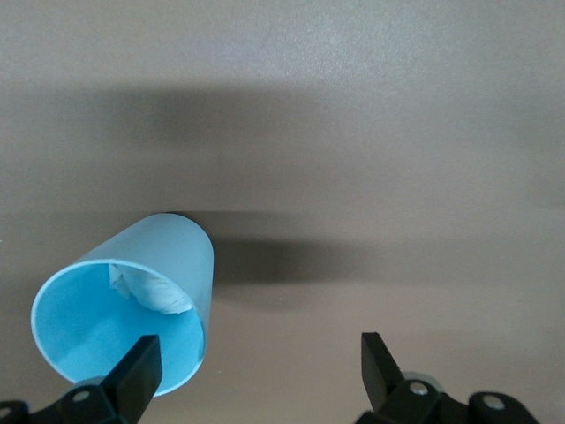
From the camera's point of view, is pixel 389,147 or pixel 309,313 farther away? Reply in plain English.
For pixel 309,313 versus pixel 389,147, the deeper object is pixel 309,313.

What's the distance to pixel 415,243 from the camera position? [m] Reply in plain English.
The camera sees pixel 415,243 at a depth of 0.228 m.

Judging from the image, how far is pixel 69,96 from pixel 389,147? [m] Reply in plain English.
The real-world distance between pixel 69,96 and pixel 389,147 is approximately 0.187 m.

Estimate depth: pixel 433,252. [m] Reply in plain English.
Looking through the camera, pixel 433,252 is about 0.230 m away.

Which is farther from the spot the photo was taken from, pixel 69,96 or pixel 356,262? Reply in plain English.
Comparing how far pixel 69,96 and pixel 356,262 are from the camera, the farther is pixel 356,262.

